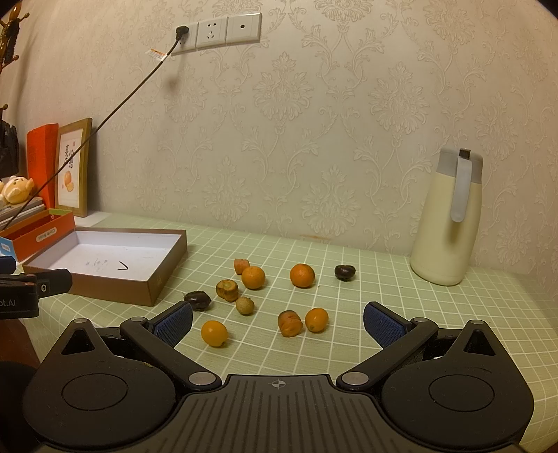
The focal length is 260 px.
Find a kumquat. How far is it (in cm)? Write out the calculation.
Pixel: (213, 333)
Edges: (203, 324), (225, 342)
Size in pixels = sqrt((225 - 203)^2 + (342 - 324)^2) = 28 px
True size ≈ 3.5 cm
Distance = focal length * true size / size in pixels = 260 * 3.5 / 28 = 32.5 cm
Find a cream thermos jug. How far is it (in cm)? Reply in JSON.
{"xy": [445, 223], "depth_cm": 42.2}
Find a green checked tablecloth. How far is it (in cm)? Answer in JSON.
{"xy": [314, 355], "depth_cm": 30.1}
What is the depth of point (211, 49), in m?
0.521
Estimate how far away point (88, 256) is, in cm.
47.5
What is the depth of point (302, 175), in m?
0.599
